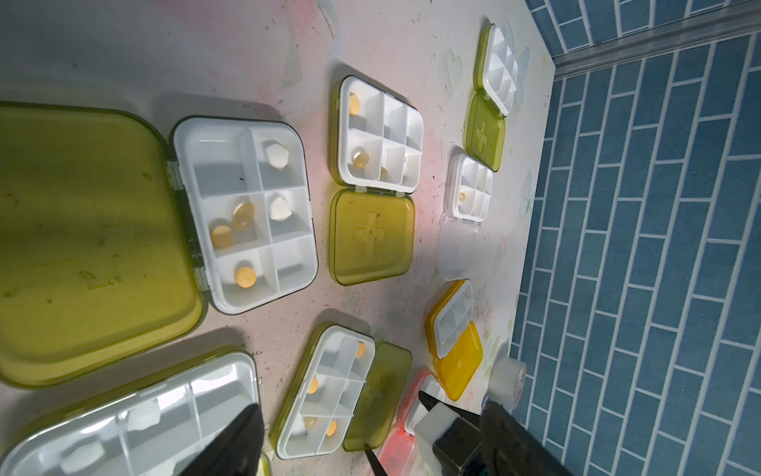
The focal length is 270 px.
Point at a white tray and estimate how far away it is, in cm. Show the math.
Location: (228, 174)
Opposite edges: (194, 220), (308, 196)
Span in the image = sqrt((308 - 194)^2 + (220 - 196)^2) = 116 px
Physical span: about 6.2 cm
Depth = focal length * physical span / span in the image = 270 * 6.2 / 116 = 14.4 cm
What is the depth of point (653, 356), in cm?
51.2
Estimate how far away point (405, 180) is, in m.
0.235
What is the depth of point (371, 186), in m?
0.209
